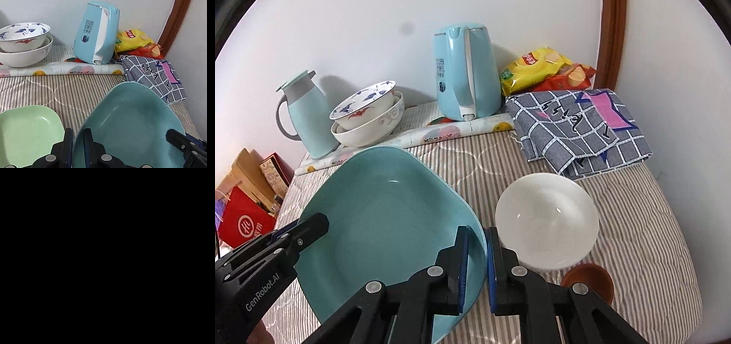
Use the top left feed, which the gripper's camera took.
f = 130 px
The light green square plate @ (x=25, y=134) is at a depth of 20.9 centimetres.
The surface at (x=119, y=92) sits 15.6 centimetres from the camera.
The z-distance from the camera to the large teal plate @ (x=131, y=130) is 15.3 centimetres.
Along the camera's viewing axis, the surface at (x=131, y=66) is 40.7 centimetres out.
